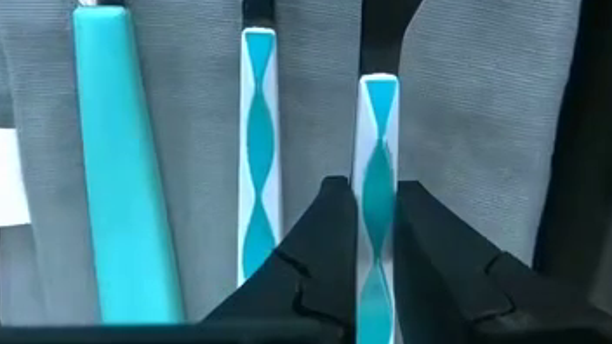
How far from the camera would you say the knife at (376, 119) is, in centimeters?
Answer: 11.0 cm
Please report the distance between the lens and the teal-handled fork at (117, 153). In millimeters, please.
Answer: 128 mm
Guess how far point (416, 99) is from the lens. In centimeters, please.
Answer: 11.7 cm
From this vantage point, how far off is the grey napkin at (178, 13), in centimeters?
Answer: 11.8 cm
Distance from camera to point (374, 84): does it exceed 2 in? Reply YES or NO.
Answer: YES
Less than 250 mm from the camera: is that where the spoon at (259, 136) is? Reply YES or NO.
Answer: YES
